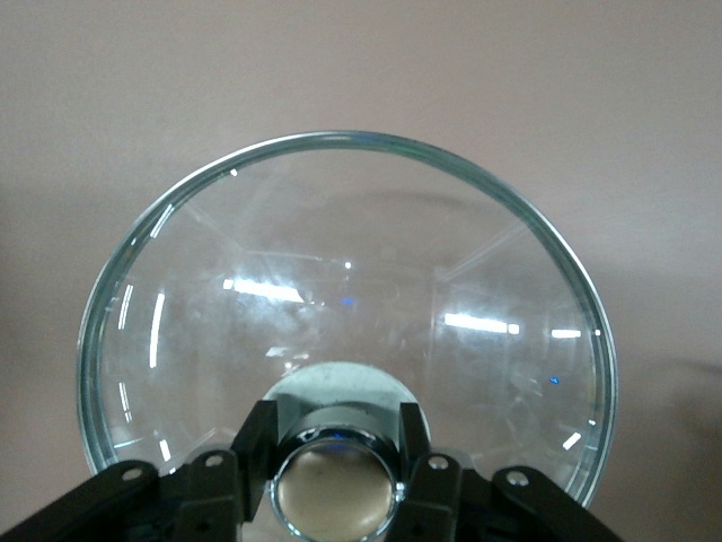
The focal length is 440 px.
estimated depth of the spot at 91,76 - 31.5 centimetres
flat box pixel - Not in this picture
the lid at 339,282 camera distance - 27.7 centimetres
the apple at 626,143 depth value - Not visible
